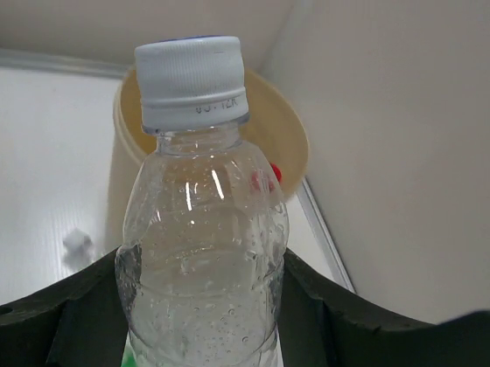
- how wide would u say the white cap located at 191,85 is
- The white cap located at 191,85 is roughly 31 mm across.
- Guess how far the white cap located at 191,85 is from the lens.
- The distance between the lens and the white cap located at 191,85 is 93 mm.
